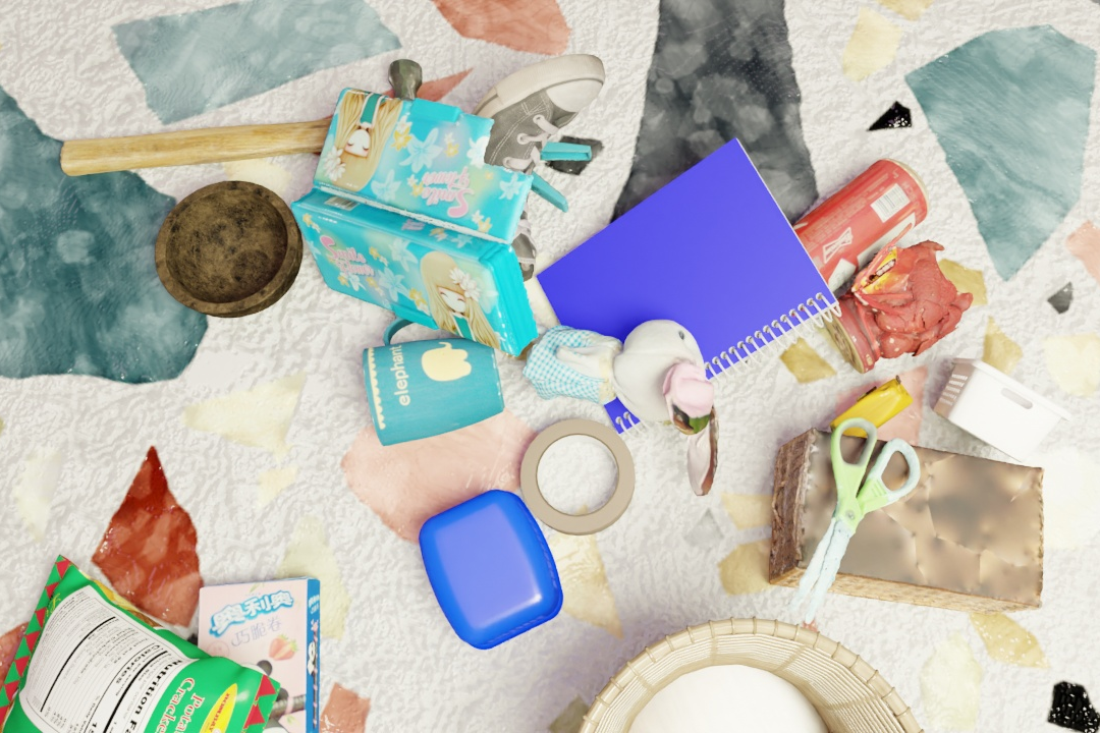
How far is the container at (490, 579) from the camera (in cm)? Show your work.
Edges: (460, 503), (521, 634)
True size across the line of sight ~ 11.4 cm
Apparent size = sqrt((521 - 460)**2 + (634 - 503)**2) = 145 px
Focal length ~ 930 px
Depth = focal length * true size / apparent size = 930 * 11.4 / 145 = 73.1 cm
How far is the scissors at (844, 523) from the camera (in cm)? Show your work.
Edges: (914, 449), (791, 609)
True size across the line of sight ~ 13.5 cm
Apparent size = sqrt((914 - 791)**2 + (609 - 449)**2) = 202 px
Depth = focal length * true size / apparent size = 930 * 13.5 / 202 = 62.2 cm
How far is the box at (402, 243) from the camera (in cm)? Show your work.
Edges: (344, 90), (518, 353)
True size across the line of sight ~ 24.8 cm
Apparent size = sqrt((518 - 344)**2 + (353 - 90)**2) = 315 px
Depth = focal length * true size / apparent size = 930 * 24.8 / 315 = 73.2 cm
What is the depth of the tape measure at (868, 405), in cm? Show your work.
Edges: (831, 429), (900, 381)
True size across the line of sight ~ 7.0 cm
Apparent size = sqrt((900 - 831)**2 + (429 - 381)**2) = 84 px
Depth = focal length * true size / apparent size = 930 * 7.0 / 84 = 77.5 cm
